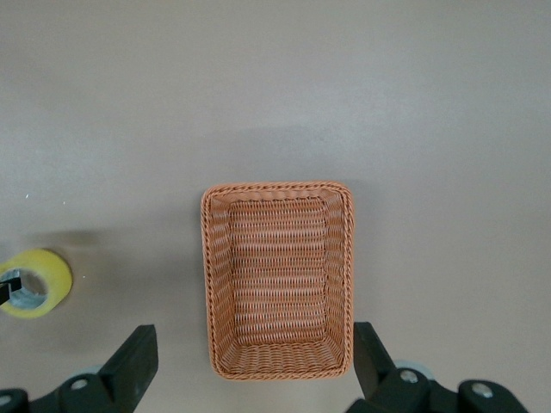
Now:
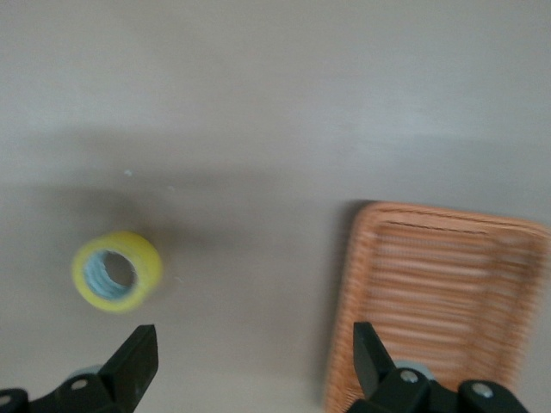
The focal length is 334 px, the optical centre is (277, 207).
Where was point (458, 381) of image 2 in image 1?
[325, 326]
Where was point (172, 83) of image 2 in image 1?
[48, 122]
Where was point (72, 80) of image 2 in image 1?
out of view
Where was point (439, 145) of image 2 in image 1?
[262, 135]
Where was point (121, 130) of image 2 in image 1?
[15, 165]
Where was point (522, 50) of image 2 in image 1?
[306, 53]
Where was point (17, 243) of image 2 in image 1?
out of view
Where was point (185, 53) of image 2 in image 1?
[53, 98]
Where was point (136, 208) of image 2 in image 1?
[39, 226]
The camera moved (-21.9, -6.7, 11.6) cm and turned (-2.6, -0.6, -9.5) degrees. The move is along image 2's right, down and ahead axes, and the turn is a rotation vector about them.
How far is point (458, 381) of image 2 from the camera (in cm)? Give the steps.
In image 1: (325, 326)
Lens distortion: small
With the camera's turn undone = (325, 326) rotated by (2.6, 0.6, 9.5) degrees = (309, 316)
Parallax in x = 309 - 458 = -149 px
Pixels from centre = 309 - 277 = 32 px
Depth = (focal length * move right - pixels from centre * move ahead) / parallax = (334 * (-21.9) - 32 * 11.6) / (-149) = (-7314.6 - 371.2) / (-149) = -7685.8 / (-149) = 51.6 cm
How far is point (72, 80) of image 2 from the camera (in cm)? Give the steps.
In image 1: out of view, so can't triangulate
Depth: about 46.4 cm
